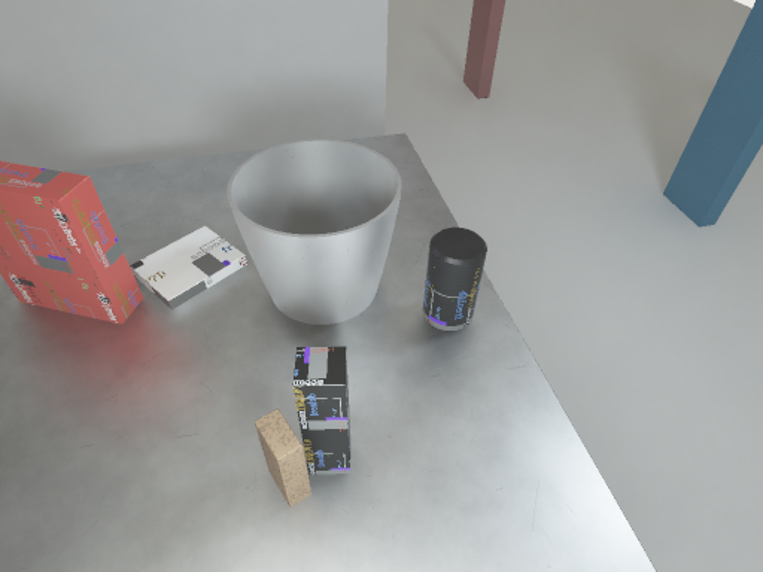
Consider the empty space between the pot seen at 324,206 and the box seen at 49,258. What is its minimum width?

0.141 metres

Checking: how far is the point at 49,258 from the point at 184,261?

0.162 metres

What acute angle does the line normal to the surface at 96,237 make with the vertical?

90°

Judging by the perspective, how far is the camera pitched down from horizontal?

45°

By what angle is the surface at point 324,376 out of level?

0°

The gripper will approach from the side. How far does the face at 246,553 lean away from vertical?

90°

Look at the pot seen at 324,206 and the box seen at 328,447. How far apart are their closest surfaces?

0.134 metres

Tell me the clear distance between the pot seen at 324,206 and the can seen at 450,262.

0.046 metres

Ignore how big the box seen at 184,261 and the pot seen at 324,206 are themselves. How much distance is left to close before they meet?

0.042 metres

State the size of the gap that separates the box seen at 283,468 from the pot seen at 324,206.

0.164 metres

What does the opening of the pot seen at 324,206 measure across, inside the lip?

0.190 metres

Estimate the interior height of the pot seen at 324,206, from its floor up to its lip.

0.163 metres

